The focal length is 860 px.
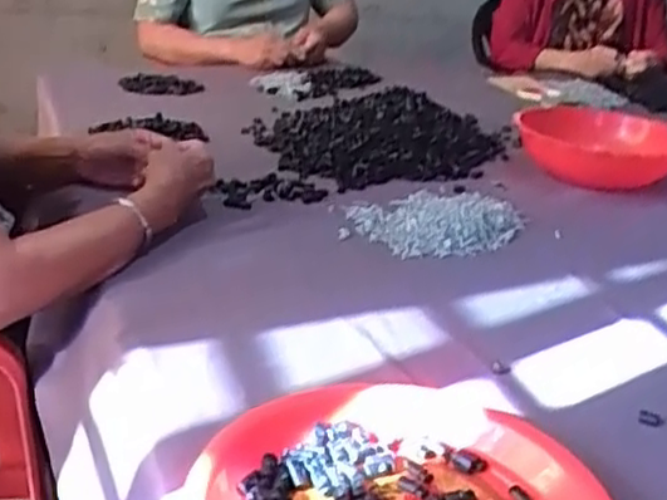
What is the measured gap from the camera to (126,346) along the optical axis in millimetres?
739

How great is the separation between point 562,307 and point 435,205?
263 millimetres

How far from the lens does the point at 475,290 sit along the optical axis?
87.8 cm

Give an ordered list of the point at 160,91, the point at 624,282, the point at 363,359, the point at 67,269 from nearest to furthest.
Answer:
the point at 363,359
the point at 67,269
the point at 624,282
the point at 160,91

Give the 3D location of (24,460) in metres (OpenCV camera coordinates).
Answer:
(-0.322, 0.220, 0.888)

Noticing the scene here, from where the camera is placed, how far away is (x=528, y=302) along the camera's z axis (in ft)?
2.799

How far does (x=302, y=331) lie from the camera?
76.0 centimetres

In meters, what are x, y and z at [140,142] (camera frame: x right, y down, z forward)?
(-0.240, -0.133, 1.061)

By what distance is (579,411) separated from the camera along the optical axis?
68.5 cm

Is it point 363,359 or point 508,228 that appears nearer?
point 363,359

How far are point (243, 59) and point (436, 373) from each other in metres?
1.248

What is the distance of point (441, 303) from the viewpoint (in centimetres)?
85.6

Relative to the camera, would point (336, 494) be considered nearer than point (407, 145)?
Yes

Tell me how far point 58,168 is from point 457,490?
73.8cm

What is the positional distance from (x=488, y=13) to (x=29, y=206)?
5.044 feet

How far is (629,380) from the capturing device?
73.5cm

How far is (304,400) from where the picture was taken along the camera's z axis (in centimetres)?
62.4

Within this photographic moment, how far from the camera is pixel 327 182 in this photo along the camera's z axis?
115.5 cm

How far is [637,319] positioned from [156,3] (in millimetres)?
1382

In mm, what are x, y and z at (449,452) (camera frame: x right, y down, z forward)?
(81, 143, 611)

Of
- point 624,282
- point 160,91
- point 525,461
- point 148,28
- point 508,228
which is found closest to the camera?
point 525,461

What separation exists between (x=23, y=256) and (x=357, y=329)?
0.319m
